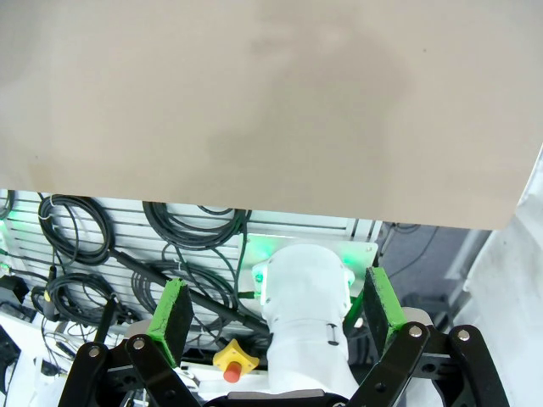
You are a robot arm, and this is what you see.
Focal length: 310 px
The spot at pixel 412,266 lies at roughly 159.0 cm from the camera.
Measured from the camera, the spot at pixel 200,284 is 59.0 cm away.
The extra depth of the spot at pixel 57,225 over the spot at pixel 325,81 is 29.5 cm.
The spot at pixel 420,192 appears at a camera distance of 29.8 cm.
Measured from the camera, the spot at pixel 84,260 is 55.7 cm away.
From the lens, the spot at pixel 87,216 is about 51.9 cm away.
